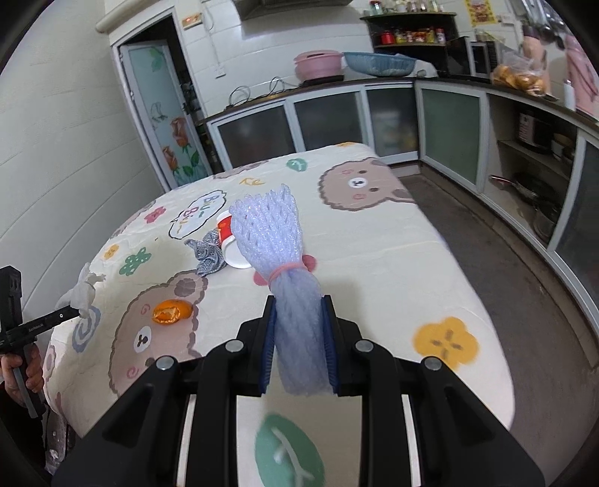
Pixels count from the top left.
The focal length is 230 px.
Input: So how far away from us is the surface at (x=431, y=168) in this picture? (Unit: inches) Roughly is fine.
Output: approx. 53 inches
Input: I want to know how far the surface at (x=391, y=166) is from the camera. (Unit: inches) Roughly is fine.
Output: approx. 59 inches
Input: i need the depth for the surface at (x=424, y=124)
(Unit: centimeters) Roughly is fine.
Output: approx. 123 centimeters
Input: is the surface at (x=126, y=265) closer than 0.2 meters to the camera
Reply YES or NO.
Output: NO
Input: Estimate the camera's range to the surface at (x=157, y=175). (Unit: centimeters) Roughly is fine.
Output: approx. 182 centimeters
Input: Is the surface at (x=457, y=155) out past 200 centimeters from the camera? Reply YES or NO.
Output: NO
